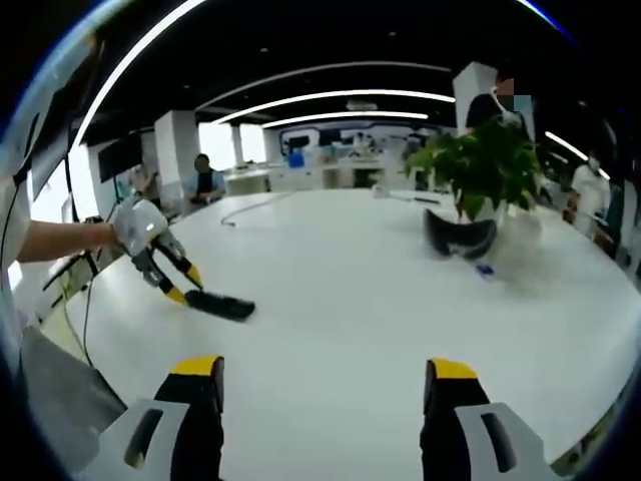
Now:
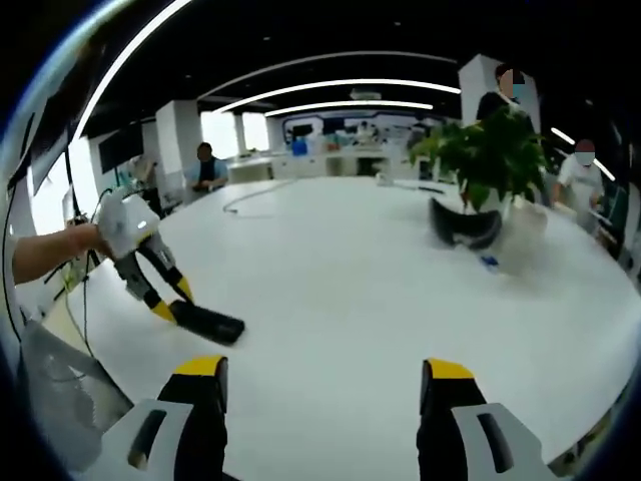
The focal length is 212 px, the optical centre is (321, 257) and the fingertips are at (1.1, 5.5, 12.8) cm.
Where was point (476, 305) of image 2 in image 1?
[471, 313]
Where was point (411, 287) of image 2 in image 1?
[406, 296]
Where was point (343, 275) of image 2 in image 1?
[338, 285]
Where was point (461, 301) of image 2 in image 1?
[456, 309]
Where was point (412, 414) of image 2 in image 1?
[414, 414]
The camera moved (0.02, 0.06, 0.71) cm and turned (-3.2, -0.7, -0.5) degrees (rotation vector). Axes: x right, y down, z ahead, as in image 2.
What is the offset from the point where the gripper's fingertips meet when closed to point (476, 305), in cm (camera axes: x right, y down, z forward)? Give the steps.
Match in image 1: (471, 313)
Lens distortion: too large to triangulate
Estimated depth ≈ 24.7 cm
Right of the camera ≈ 22.9 cm
Down from the camera ≈ 7.0 cm
Offset = (right, down, depth) − fingertips = (22.9, 7.0, 24.7) − (1.1, 5.5, 12.8) = (21.8, 1.5, 11.9) cm
Would the fingertips close on that exact spot? no
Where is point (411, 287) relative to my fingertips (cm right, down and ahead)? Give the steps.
Match in image 1: (406, 296)
Lens distortion: small
Without the rotation = (406, 296) rotated by (3.2, 0.7, 0.5) degrees = (408, 285)
Parallax in x = 408 − 411 = -3 px, too small to triangulate
Estimated depth ≈ 30.1 cm
Right of the camera ≈ 13.6 cm
Down from the camera ≈ 4.5 cm
Offset = (right, down, depth) − fingertips = (13.6, 4.5, 30.1) − (1.1, 5.5, 12.8) = (12.5, -1.0, 17.3) cm
Would the fingertips close on that exact spot? no
